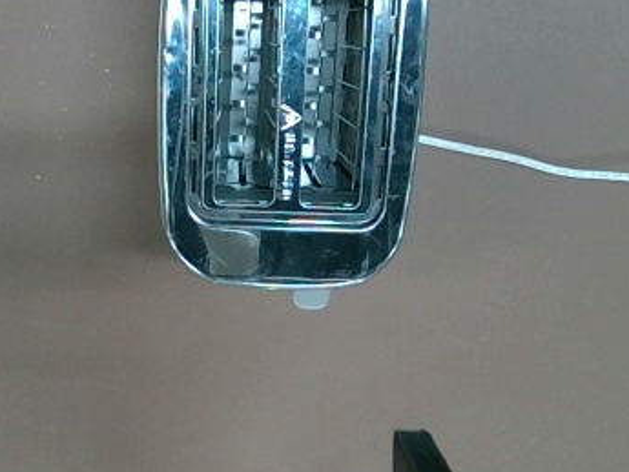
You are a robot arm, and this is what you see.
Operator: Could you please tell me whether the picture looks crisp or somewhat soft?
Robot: The picture looks somewhat soft, with fine details a little blurred.
Operator: Give me the range from the camera to point (609, 463). Use centimeters.
Robot: 71.6cm.
Operator: In terms of distance from the camera, by what margin does point (484, 170) exceed point (345, 101)? Use centimeters.
Robot: 16.0cm.
Operator: Range to the toaster @ (296, 75)? Use centimeters.
Robot: 40.8cm.
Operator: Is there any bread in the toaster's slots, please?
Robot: No, the slots are empty.
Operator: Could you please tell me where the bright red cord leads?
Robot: The cord is actually white rather than red, and it runs off the right side of the photo.
